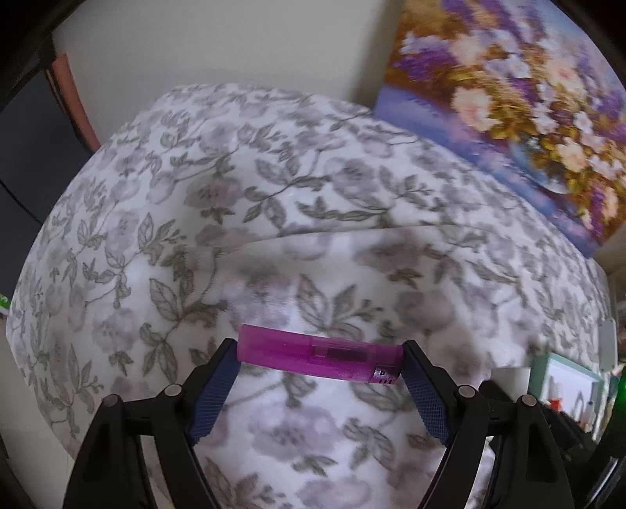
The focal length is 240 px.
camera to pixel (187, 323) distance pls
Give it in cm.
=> 19.2
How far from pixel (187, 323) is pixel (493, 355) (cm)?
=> 31.3
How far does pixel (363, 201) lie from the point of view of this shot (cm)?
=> 25.6
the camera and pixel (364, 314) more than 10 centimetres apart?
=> Yes
